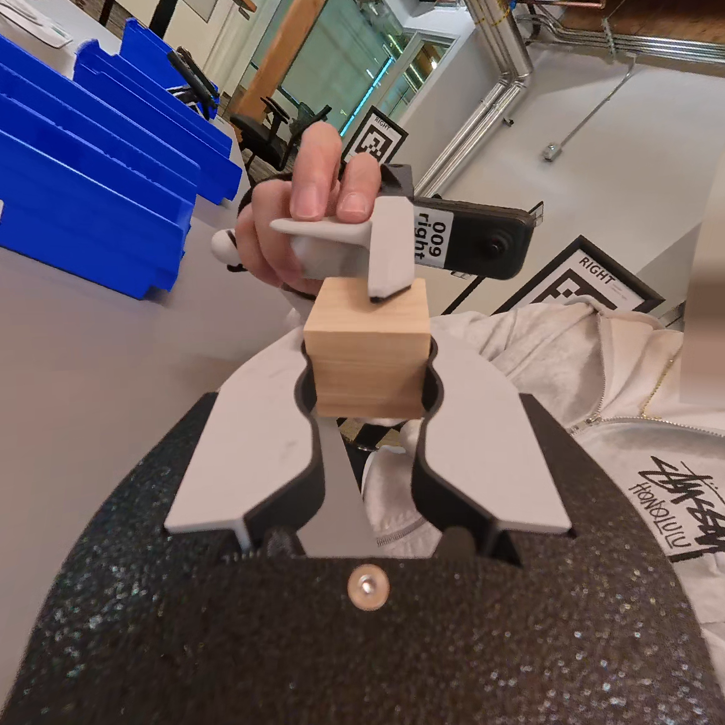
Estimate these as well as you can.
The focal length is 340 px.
[request] So is the counter near [79, 346] further from the camera than 17 inches, would you say?
[reply] No
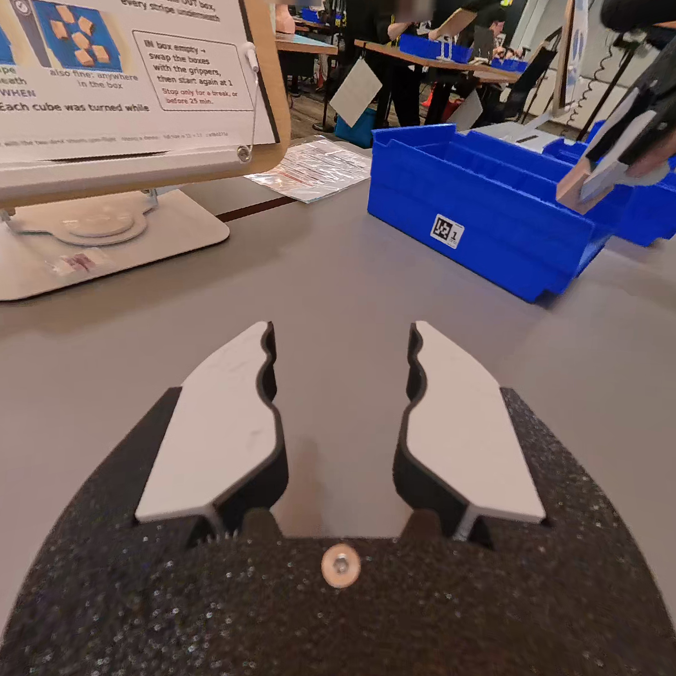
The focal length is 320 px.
[request] So is the grey tabletop near [333, 266] further from the camera than 31 inches, would you say?
[reply] No
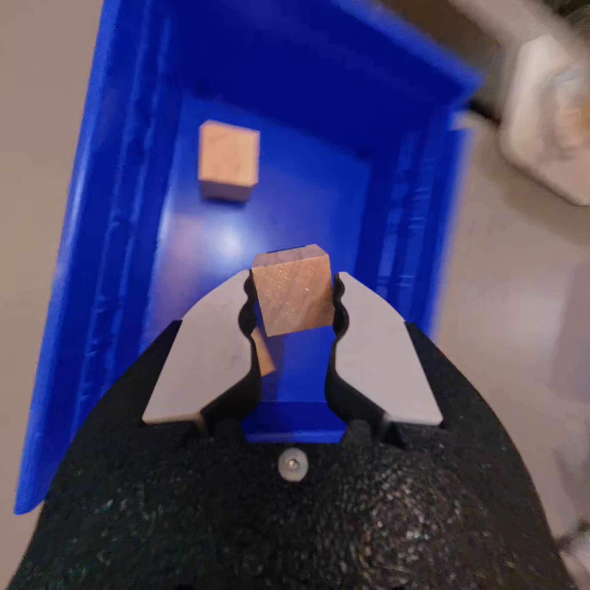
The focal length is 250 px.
[request] So is the wooden cube near [293, 296] further from the camera than 3 inches, would you say?
[reply] Yes
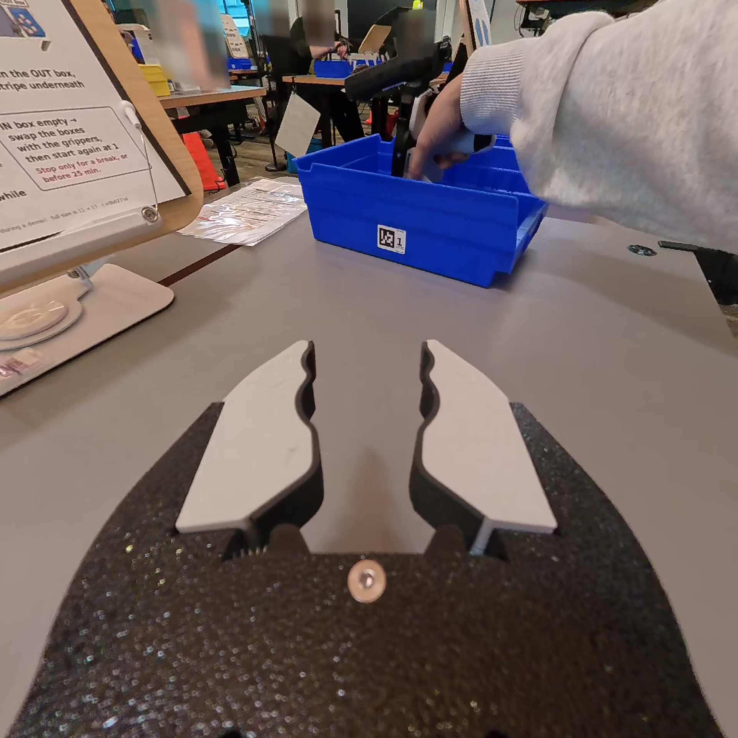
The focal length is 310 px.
[request] So is the bin near [419, 223] further from the camera than 21 inches, would you say?
[reply] No
